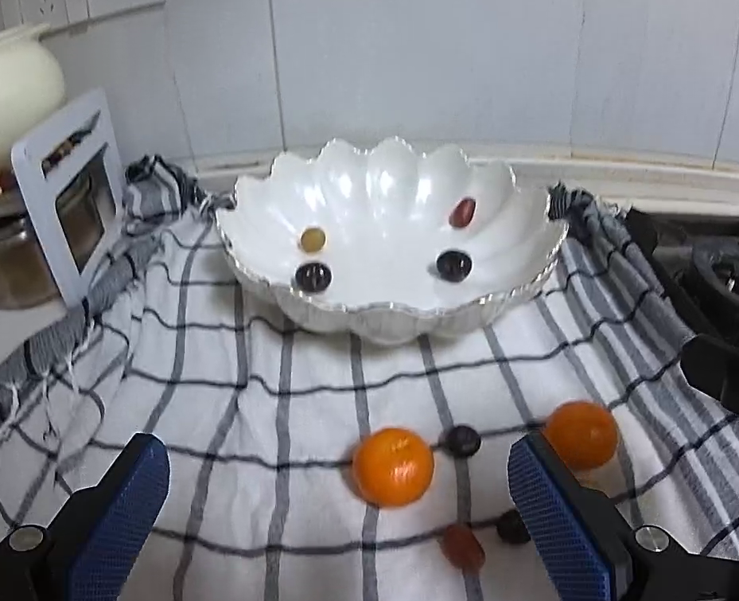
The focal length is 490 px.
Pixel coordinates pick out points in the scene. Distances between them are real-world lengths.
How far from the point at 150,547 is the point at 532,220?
1.269ft

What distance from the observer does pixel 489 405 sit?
0.315m

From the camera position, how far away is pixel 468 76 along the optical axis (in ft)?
1.582

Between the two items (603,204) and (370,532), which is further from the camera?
(603,204)

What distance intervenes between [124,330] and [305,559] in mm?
241

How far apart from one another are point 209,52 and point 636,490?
1.741ft

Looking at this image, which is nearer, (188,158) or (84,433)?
(84,433)

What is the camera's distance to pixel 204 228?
1.644 feet

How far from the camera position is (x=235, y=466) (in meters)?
0.276

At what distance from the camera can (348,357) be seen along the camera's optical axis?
351 millimetres

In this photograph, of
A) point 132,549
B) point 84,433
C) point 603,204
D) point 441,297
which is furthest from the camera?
point 603,204

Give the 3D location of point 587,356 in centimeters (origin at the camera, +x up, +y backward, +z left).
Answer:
(-4.2, -34.8, -16.8)

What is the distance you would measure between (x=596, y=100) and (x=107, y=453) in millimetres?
602

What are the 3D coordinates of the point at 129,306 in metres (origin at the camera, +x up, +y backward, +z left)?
(-0.004, -0.388, 0.207)

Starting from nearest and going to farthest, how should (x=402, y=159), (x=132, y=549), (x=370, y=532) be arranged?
(x=132, y=549) → (x=370, y=532) → (x=402, y=159)

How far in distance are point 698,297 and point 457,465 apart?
0.267 meters

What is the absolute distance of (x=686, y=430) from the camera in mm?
274

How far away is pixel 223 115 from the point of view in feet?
1.594

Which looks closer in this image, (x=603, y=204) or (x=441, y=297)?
(x=441, y=297)

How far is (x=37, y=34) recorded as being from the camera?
1.072 ft

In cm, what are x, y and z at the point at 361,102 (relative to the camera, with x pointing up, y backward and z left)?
(21.2, -49.3, 0.6)

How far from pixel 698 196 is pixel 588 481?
0.525 meters

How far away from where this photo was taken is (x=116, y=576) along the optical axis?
0.239ft
